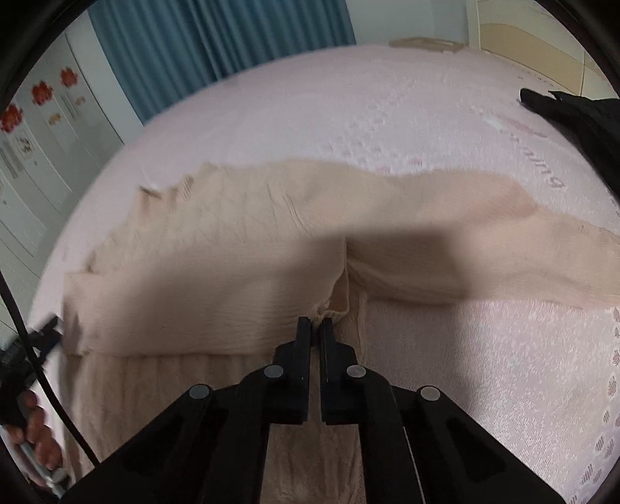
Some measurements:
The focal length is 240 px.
(1) How far is the beige ribbed knit garment seen at (217, 248) from me, looking through this camera? Give it in meters. Answer in JSON.
Solution: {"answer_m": 0.172}
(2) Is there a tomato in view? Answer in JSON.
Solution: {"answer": false}
(3) From where the camera sits, does the surface at (342, 460) lie nearer than the surface at (473, 225)? Answer in JSON.
Solution: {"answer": true}
